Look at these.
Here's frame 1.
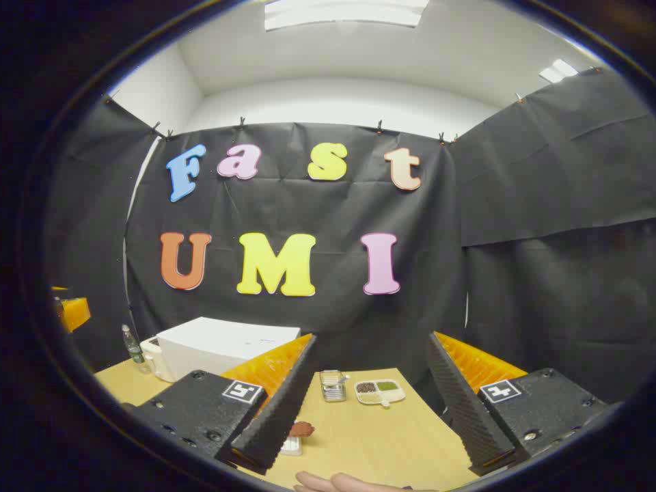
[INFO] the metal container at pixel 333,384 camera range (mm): 627
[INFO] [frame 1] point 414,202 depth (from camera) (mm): 961
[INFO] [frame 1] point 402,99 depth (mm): 1276
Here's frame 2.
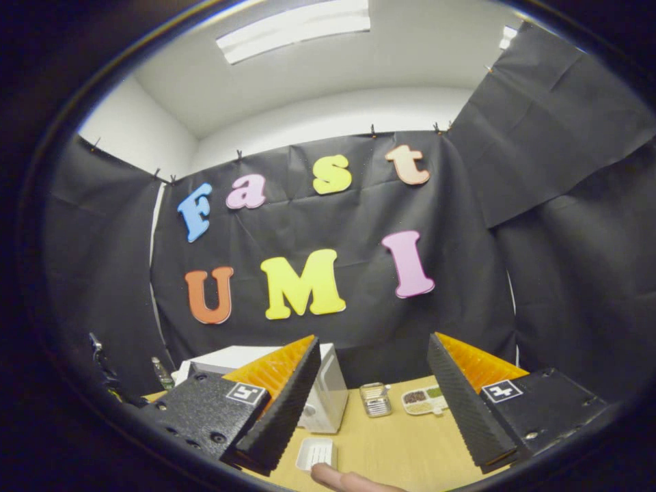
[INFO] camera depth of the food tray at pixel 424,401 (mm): 452
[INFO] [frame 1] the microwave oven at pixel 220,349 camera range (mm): 488
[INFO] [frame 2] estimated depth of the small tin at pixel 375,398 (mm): 506
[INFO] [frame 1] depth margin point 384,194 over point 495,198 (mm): 255
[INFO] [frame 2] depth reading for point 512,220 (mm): 639
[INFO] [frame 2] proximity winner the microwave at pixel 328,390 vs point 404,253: microwave at pixel 328,390
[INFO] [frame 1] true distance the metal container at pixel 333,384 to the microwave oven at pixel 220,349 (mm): 417
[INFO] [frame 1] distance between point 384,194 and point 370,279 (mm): 454
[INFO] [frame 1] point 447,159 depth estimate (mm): 1014
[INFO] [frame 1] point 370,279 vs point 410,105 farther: point 410,105
